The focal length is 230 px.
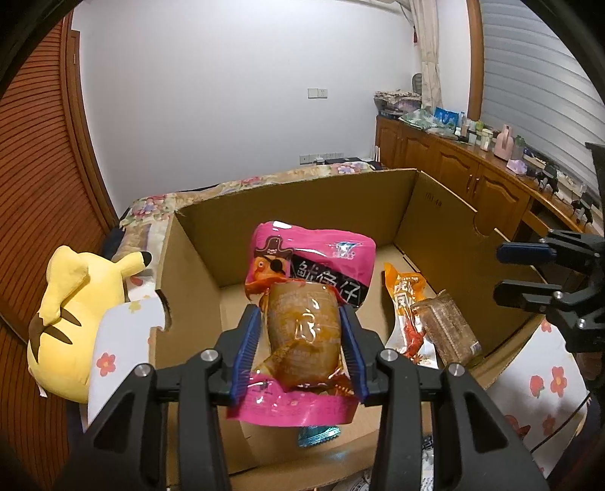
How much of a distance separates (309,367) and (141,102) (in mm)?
2012

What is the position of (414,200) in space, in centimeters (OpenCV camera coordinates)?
(15.4, -6.9, 28.4)

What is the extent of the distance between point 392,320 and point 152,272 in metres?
0.715

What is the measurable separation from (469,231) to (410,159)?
1.684 metres

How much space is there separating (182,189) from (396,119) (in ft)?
6.285

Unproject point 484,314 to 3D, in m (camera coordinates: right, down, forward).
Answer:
(0.205, 0.071, 0.193)

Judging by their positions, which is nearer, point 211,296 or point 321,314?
point 321,314

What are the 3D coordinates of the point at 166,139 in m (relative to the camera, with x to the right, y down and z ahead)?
(-1.055, -0.884, 1.455)

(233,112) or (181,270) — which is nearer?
(181,270)

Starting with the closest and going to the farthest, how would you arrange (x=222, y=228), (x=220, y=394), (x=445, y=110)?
1. (x=220, y=394)
2. (x=222, y=228)
3. (x=445, y=110)

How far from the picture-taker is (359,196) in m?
0.268

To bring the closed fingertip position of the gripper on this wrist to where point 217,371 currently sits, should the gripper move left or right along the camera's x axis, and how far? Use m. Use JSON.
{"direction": "left", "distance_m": 0.028}

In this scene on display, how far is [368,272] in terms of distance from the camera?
12.3 centimetres

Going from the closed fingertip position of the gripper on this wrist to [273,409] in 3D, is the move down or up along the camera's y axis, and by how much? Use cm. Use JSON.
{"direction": "down", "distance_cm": 2.6}

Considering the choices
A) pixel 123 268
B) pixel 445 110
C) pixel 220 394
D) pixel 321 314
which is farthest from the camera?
pixel 445 110

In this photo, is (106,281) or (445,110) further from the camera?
(445,110)

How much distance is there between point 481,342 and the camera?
19.1 cm

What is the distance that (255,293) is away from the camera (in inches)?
4.88

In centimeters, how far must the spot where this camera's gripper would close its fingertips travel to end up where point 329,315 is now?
3.2

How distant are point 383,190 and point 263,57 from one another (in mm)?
1741

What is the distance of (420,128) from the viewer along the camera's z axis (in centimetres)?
134.0

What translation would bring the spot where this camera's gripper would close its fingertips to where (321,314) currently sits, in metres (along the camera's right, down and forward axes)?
(0.009, -0.007, -0.030)

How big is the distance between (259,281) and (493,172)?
1.407 m

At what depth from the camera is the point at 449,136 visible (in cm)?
121.8

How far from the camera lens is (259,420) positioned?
6.9 cm

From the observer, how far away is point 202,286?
0.739 ft

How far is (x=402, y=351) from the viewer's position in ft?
0.665
